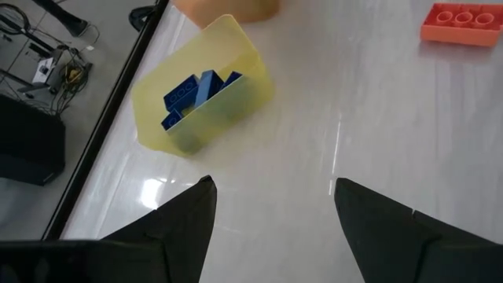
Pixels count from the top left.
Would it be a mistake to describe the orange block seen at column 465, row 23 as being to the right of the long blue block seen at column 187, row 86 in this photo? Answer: No
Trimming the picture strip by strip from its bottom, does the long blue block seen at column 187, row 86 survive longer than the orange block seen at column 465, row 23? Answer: No
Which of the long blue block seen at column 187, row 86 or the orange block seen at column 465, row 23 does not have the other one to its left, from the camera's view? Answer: The long blue block
